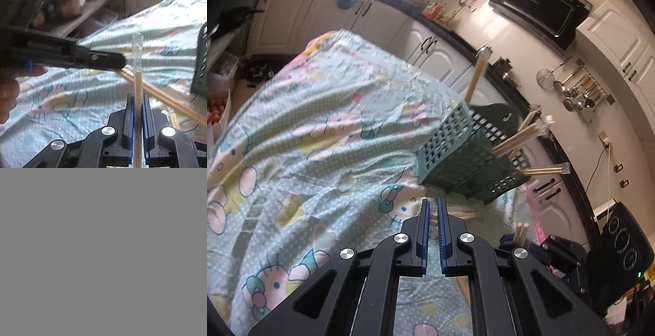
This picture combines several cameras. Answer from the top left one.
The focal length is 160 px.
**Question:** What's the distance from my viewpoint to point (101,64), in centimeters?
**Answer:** 17.0 centimeters

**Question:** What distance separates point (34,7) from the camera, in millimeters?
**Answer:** 141 millimeters

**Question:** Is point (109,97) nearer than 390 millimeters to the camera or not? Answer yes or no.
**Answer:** yes

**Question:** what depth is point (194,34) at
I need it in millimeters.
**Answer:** 348 millimeters

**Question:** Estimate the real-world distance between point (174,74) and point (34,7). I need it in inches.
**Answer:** 9.8 inches

